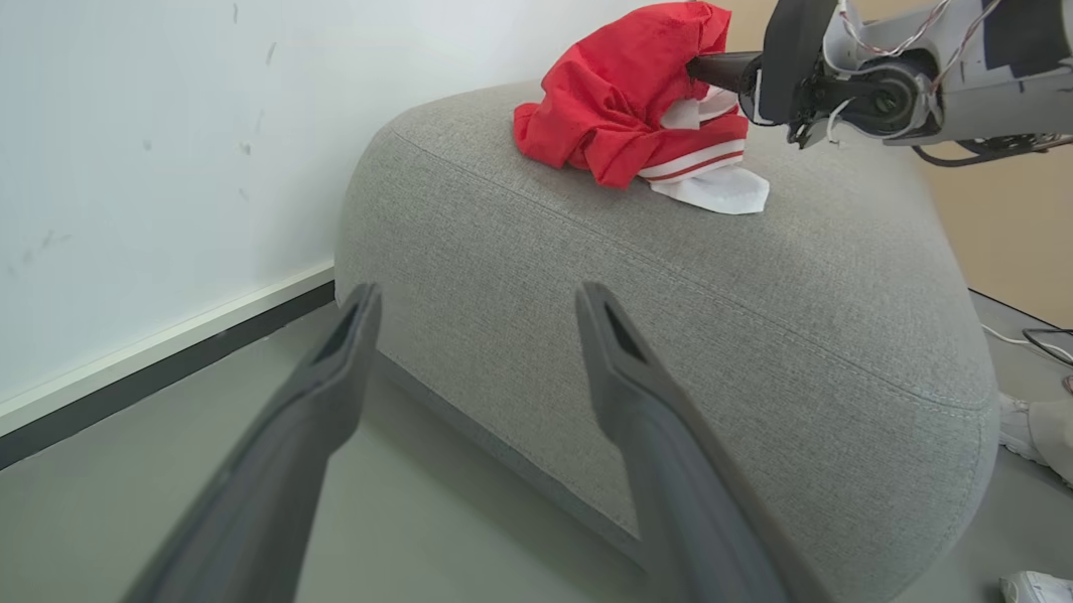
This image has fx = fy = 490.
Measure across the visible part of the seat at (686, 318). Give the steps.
Actual size ≈ 51.7 cm
Edge pixels: (344, 200), (996, 425)
Apparent size = √((996 − 344)² + (425 − 200)²) = 690 px
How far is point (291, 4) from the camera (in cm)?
45.8
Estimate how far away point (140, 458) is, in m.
0.47
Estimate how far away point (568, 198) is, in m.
0.38
